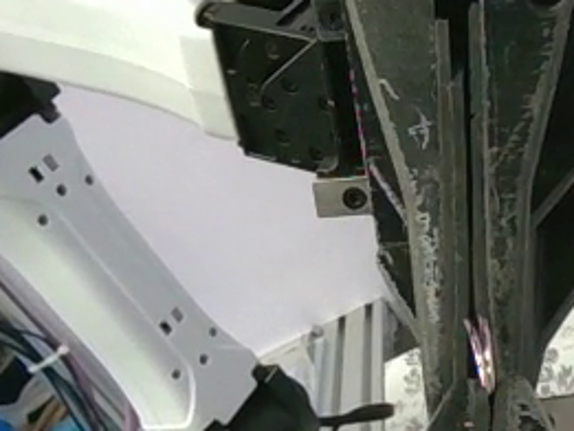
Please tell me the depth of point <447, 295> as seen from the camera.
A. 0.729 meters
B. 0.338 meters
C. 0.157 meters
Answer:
C
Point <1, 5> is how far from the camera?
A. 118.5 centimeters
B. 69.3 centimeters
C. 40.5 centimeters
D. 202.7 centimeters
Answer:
C
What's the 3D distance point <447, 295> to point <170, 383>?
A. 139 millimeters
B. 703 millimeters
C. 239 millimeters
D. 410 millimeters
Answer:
D
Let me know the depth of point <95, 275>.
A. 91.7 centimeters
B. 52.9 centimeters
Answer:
B
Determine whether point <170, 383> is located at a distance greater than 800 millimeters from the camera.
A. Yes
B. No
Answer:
B
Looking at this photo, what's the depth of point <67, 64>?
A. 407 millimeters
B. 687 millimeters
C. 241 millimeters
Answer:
A
